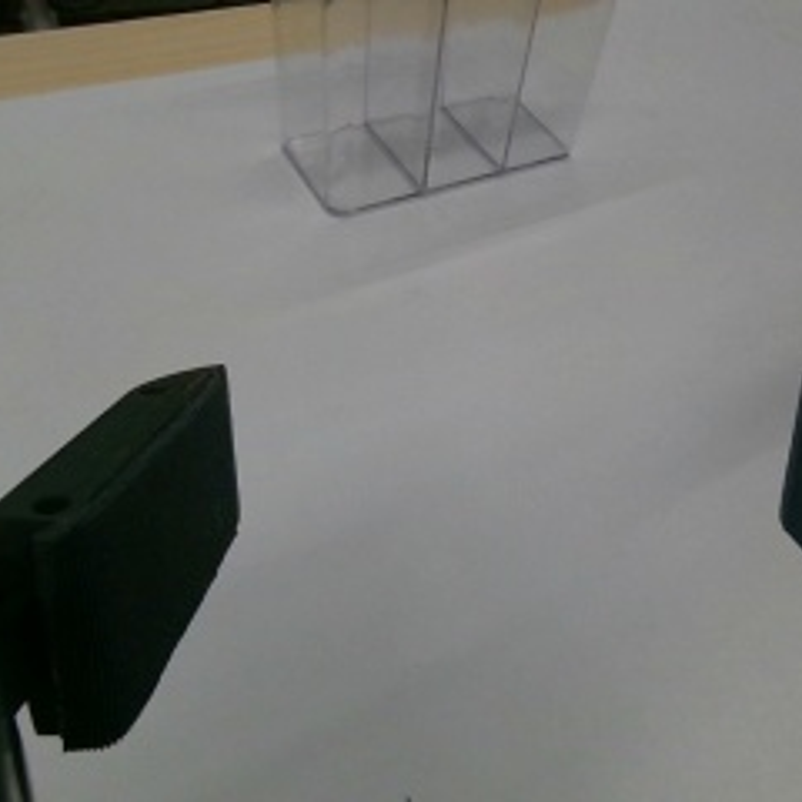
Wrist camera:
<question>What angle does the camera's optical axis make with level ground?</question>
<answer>53°</answer>
